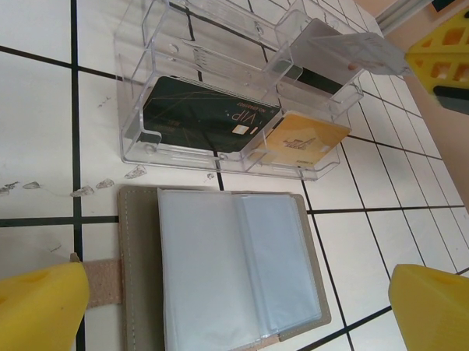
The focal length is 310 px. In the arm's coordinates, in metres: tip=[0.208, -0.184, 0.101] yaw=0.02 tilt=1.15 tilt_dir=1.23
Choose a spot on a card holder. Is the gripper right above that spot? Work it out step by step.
Card holder: pixel (142, 289)
Going straight down, the gripper lands at: (126, 308)
Gap right in the picture ≈ 0.007 m
Gap up in the picture ≈ 0.010 m
Picture right, in the arm's axes = (cos(yaw), sin(yaw)) = (cos(0.02), sin(0.02)) = (1.000, 0.020)
Picture up, in the arm's axes = (-sin(yaw), cos(yaw)) = (-0.020, 1.000)
Move = gap right · picture right + gap up · picture up = 0.007 · (1.000, 0.020) + 0.010 · (-0.020, 1.000) = (0.007, 0.010) m
Goal = tip + move = (0.208, -0.184) + (0.007, 0.010) = (0.215, -0.174) m
Length of the move = √(0.007² + 0.010²) = 0.012 m
Lined up (within 0.02 m)? 0.012 < 0.02, so yes
